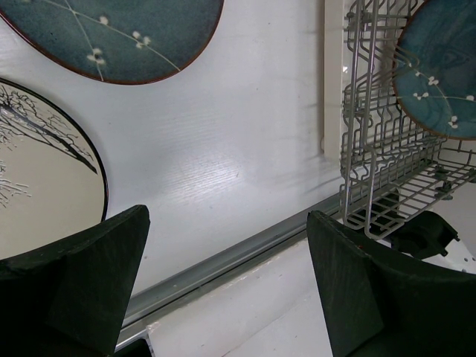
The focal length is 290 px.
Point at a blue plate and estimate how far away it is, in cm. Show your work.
Position in the image: (113, 41)
Edges: (28, 42), (208, 42)
Apparent size = 208 − 28 = 180 px
True size ≈ 16.0 cm
Depth = focal length × true size / apparent size = 290 × 16.0 / 180 = 25.8 cm
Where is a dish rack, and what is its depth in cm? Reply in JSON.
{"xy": [399, 169], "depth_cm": 60.9}
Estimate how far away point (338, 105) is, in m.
0.422
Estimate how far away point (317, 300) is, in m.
0.624
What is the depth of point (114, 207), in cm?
32.3
